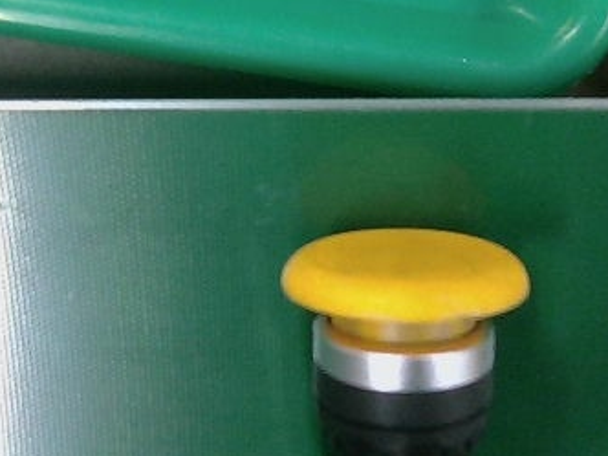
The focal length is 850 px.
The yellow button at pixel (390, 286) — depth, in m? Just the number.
0.134
